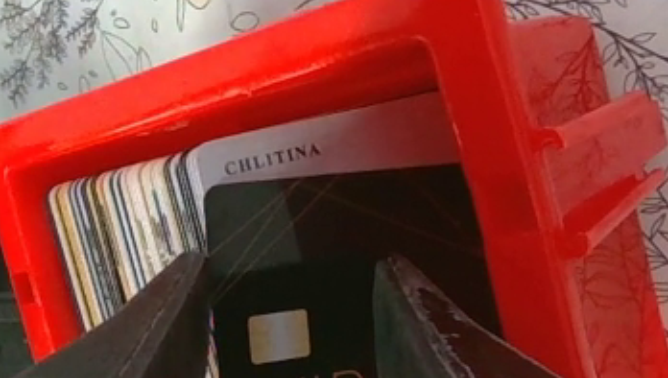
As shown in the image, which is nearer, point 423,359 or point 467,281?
point 423,359

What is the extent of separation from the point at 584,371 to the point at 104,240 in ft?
0.308

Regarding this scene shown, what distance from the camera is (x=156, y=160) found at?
0.152 metres

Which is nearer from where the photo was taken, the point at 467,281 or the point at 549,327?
the point at 549,327

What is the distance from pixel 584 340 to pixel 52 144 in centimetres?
10.5

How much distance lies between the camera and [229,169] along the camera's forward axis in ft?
0.462

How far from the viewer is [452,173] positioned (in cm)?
13.7

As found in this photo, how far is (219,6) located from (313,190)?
0.351ft

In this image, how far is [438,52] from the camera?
0.113 metres

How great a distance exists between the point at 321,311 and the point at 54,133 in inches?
2.52

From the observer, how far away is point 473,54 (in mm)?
110

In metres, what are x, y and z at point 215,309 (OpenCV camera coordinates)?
(-0.020, 0.020, 0.139)

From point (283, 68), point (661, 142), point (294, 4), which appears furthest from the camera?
point (294, 4)

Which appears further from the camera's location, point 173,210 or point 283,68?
point 173,210

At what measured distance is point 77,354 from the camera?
0.094 m

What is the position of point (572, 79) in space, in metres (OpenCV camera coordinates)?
(0.045, -0.021, 0.159)

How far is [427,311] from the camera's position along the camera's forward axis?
11.0 centimetres

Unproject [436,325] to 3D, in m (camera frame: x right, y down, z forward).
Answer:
(0.013, 0.017, 0.104)

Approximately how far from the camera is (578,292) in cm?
11.9

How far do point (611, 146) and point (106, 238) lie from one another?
9.5 cm

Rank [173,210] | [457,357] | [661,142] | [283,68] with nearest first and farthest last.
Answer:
[457,357], [283,68], [173,210], [661,142]

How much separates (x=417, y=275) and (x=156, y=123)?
2.16 inches

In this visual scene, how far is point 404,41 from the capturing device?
11.6cm
